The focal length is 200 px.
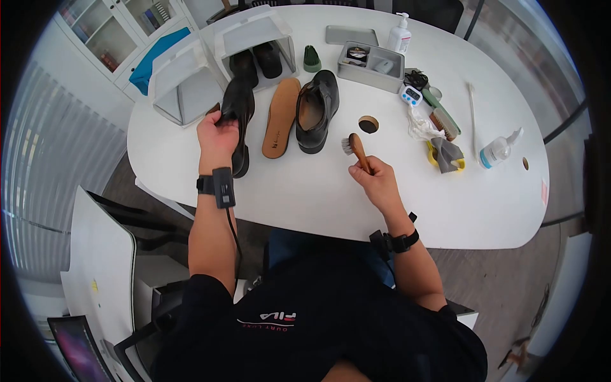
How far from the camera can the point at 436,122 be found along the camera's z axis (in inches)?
19.19

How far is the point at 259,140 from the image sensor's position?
527mm

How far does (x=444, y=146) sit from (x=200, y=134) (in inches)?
24.84

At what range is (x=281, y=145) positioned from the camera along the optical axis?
1.689 feet

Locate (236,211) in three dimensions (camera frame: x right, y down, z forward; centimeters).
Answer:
(-15.1, 6.5, 45.1)

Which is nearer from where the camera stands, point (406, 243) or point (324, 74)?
point (406, 243)

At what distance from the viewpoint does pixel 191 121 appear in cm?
59.0

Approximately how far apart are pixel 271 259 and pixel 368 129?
0.520m

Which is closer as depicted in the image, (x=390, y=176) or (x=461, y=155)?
(x=390, y=176)

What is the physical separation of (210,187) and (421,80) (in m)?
0.740

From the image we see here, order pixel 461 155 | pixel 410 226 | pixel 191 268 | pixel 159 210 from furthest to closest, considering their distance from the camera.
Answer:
1. pixel 159 210
2. pixel 461 155
3. pixel 410 226
4. pixel 191 268

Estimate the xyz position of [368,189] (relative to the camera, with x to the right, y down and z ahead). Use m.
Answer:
(0.133, 0.010, 0.362)

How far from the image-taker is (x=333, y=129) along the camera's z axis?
20.67 inches

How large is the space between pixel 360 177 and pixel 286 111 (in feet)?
1.013

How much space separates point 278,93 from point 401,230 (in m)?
0.513

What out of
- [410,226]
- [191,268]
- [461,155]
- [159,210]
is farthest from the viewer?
[159,210]

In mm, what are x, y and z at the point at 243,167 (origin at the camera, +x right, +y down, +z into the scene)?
(-139, -42, 469)

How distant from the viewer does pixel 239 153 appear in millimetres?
436

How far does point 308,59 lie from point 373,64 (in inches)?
8.52

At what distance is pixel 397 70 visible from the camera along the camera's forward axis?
1.854 ft

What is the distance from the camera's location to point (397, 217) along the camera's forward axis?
0.345m

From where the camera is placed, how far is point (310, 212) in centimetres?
45.3
